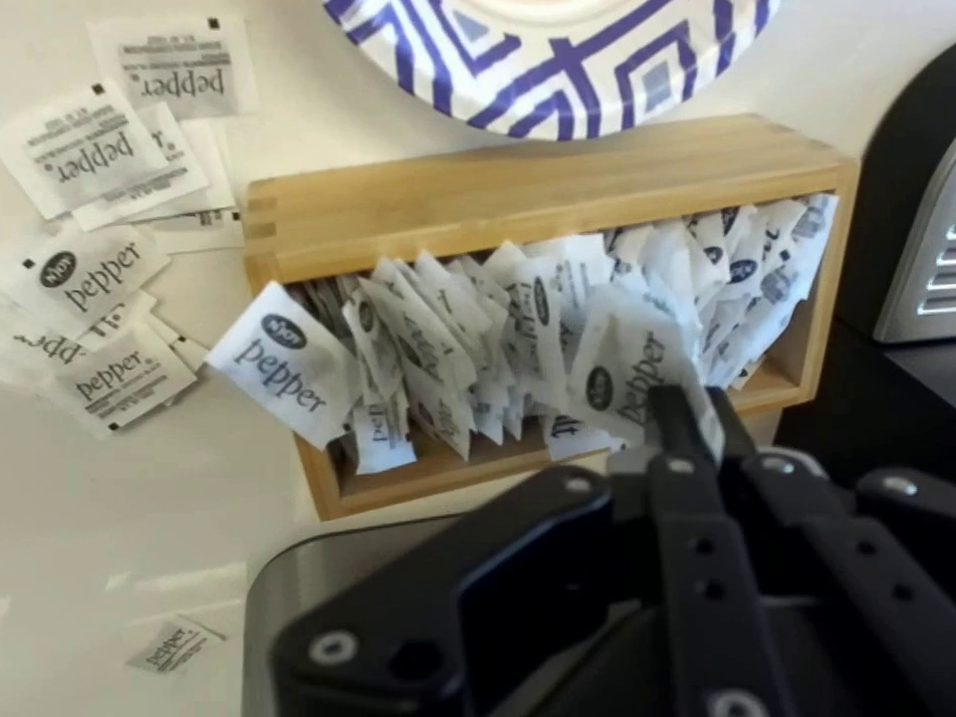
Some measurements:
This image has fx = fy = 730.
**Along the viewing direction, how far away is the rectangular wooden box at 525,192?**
about 0.205 meters

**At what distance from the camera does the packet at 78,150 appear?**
about 0.204 meters

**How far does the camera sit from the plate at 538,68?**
about 0.213 meters

